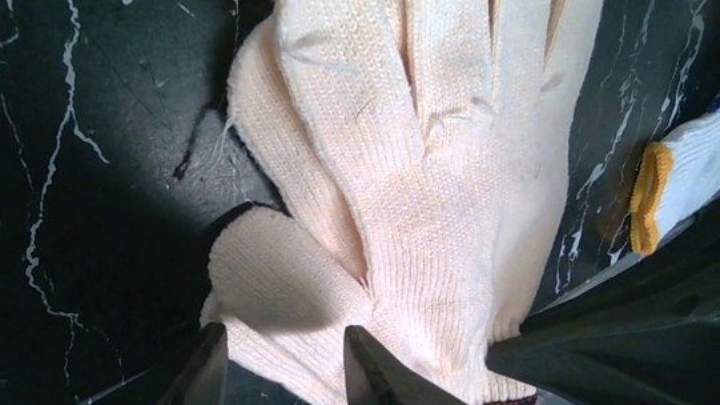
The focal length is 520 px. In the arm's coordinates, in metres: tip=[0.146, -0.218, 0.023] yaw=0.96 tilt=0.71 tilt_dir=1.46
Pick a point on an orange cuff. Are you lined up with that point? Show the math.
Orange cuff: pixel (655, 175)
Where the gripper would land if lowered vertically: (277, 329)
Offset right in the image ≈ 0.240 m
Offset up in the image ≈ -0.006 m (measured parallel to the ground, though from here the point appears above the landing spot)
Image right, in the arm's axes = (cos(yaw), sin(yaw)) = (cos(0.96), sin(0.96)) = (0.574, 0.819)
Image up, in the arm's axes = (-sin(yaw), cos(yaw)) = (-0.819, 0.574)
Move = offset right · image right + offset up · image up = 0.240 · (0.574, 0.819) + (-0.006) · (-0.819, 0.574) = (0.143, 0.193) m
New position = tip + move = (0.146, -0.218) + (0.143, 0.193) = (0.289, -0.025) m
Length of the move = √(0.143² + 0.193²) = 0.240 m
Lined up (within 0.02 m)? 0.240 ≥ 0.02, so no
